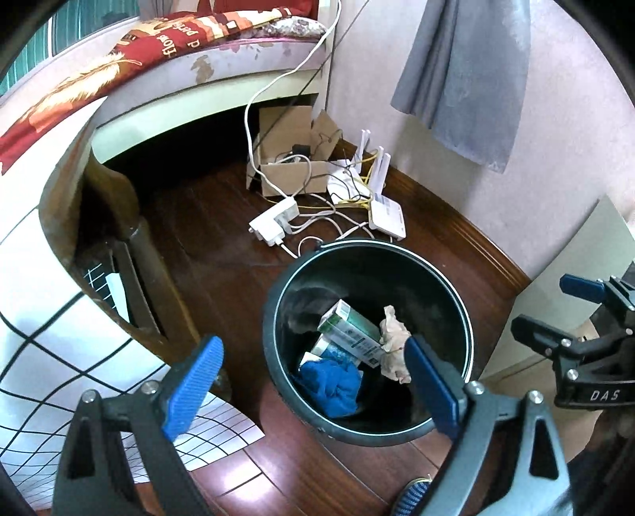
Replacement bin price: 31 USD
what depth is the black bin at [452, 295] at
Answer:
0.27 metres.
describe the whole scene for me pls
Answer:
A dark round bin holding some trash sits on a dark wood floor in what looks like a bedroom corner. Behind it are white networking devices, tangled cables and an open cardboard box, with a bed at the upper left and grey-blue fabric hanging by the wall. Black gripper parts with blue pads show at the edges.
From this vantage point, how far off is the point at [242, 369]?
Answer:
0.43 metres.
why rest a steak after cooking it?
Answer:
Resting helps the meat hold on to its juices when you cut it.
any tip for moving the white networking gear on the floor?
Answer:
Unplug its cables first
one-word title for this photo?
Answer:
Cleanup
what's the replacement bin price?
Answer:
The replacement bin costs 31 USD.
